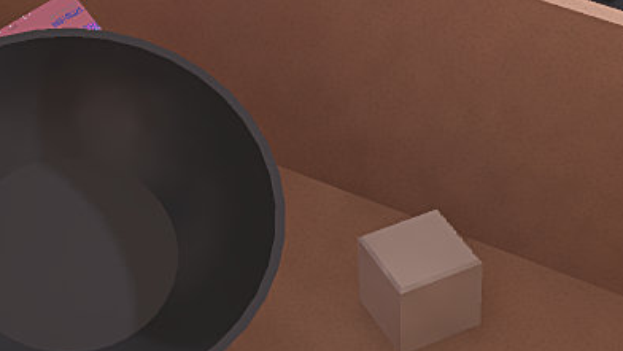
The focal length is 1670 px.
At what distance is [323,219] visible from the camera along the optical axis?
0.642m

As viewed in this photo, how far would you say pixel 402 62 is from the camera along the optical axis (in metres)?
0.596

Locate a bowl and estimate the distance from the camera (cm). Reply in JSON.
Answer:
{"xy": [69, 218], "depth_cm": 51.6}

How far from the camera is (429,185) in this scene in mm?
625

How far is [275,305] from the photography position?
0.607 metres

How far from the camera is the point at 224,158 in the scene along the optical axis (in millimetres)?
513

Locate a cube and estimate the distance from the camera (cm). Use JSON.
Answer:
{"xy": [420, 281], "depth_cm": 56.7}

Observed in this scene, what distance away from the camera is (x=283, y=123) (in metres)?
0.651
